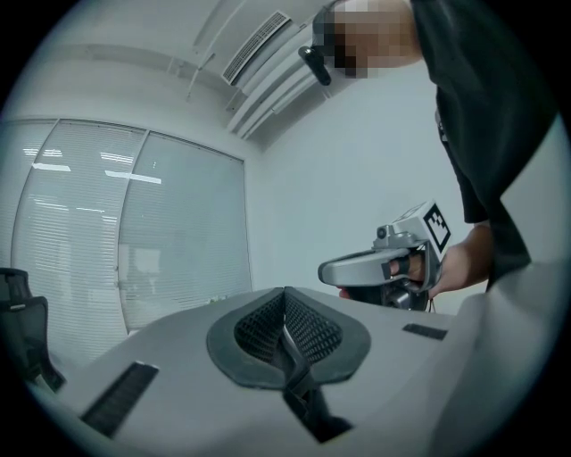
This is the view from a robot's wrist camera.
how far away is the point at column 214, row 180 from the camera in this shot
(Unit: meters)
1.142 m.
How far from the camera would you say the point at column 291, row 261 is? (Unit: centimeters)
117.4 cm.
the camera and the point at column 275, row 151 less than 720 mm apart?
No.
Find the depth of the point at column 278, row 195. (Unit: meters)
1.348 m.
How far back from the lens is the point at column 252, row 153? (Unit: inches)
58.0 in.
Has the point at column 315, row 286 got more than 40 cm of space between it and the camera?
Yes.
